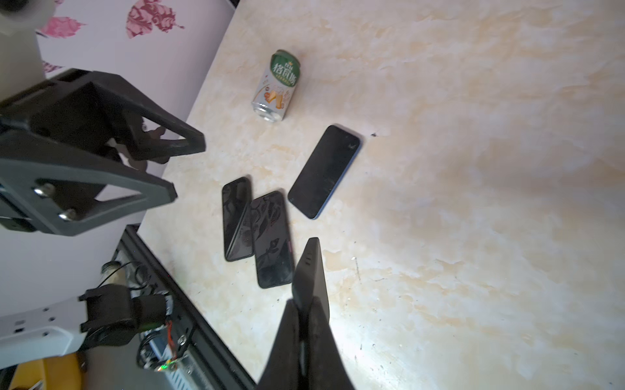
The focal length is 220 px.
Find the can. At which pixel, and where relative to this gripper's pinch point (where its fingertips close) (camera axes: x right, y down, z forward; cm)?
(275, 86), offset (-5.0, -21.9, 30.6)

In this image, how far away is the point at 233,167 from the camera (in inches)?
19.11

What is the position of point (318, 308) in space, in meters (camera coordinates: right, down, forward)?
(0.006, 0.044, 0.083)

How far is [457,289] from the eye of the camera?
252 mm

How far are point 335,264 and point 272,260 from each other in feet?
0.361

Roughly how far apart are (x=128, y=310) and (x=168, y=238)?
0.176 meters

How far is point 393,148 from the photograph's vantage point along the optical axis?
327 millimetres

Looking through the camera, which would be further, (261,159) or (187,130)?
(261,159)

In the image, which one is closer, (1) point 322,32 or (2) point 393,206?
(2) point 393,206

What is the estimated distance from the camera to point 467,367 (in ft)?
0.767

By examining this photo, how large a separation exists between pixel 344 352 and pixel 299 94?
41.5 centimetres

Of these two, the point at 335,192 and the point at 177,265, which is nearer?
the point at 335,192

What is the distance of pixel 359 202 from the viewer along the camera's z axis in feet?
1.089

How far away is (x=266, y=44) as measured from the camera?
1.753ft

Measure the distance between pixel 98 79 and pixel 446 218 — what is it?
36.6 centimetres

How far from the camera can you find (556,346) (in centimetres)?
20.8

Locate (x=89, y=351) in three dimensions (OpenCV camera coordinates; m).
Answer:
(-0.569, 0.415, 0.582)

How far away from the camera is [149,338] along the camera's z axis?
1.575 feet
